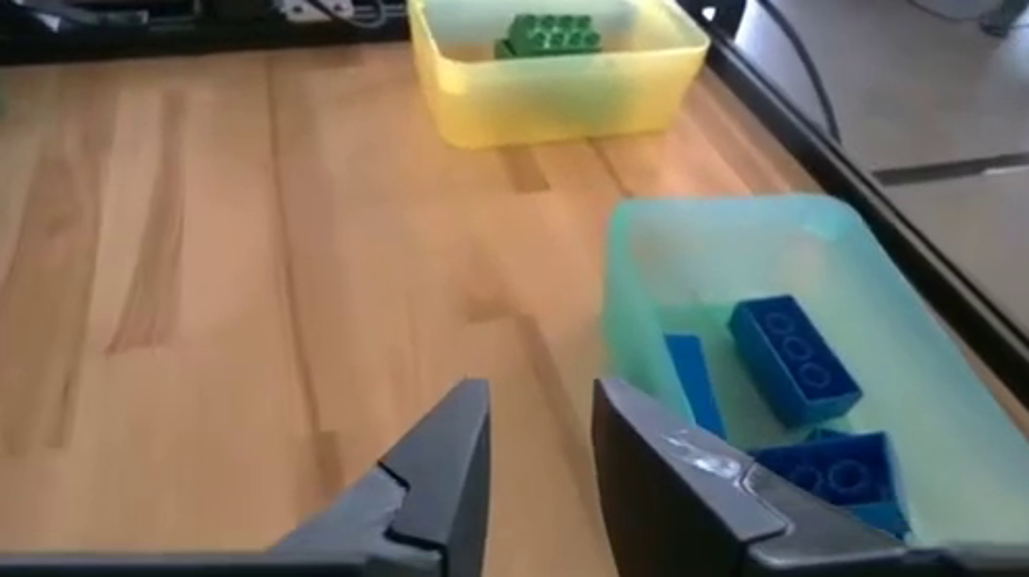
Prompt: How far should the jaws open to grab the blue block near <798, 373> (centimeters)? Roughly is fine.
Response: Probably around 4 centimeters.

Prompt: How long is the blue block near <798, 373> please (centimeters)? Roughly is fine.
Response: Looks like 7 centimeters.

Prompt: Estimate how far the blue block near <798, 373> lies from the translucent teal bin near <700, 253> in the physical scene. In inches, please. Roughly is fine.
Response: My estimate is 3 inches.

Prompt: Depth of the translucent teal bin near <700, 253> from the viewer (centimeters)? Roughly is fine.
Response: Around 35 centimeters.

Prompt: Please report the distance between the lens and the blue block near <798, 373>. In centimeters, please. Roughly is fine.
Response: 32 centimeters.

